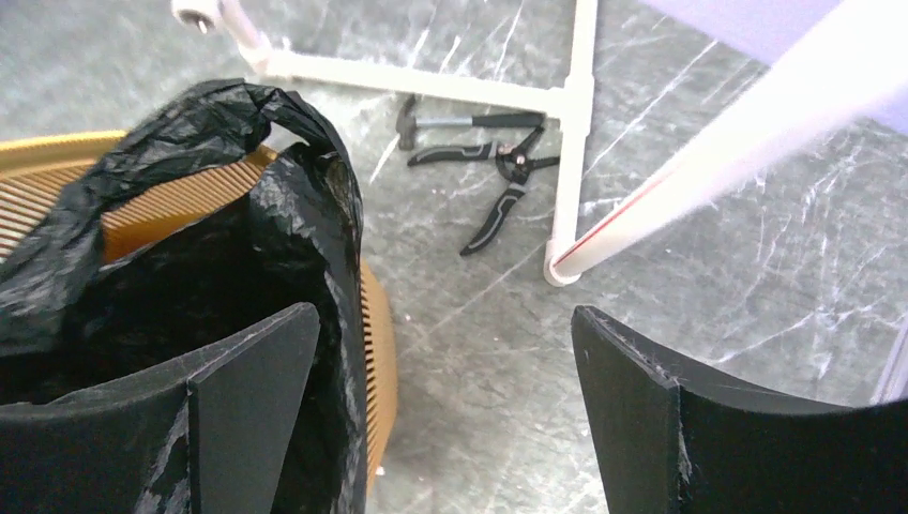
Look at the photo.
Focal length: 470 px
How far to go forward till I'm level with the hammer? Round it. About 0.38 m
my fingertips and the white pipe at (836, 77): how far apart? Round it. About 0.13 m
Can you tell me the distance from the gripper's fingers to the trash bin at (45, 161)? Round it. About 0.23 m
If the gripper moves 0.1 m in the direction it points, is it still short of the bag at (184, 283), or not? No
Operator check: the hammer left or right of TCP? Right
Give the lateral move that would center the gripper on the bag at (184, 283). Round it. Left 0.14 m
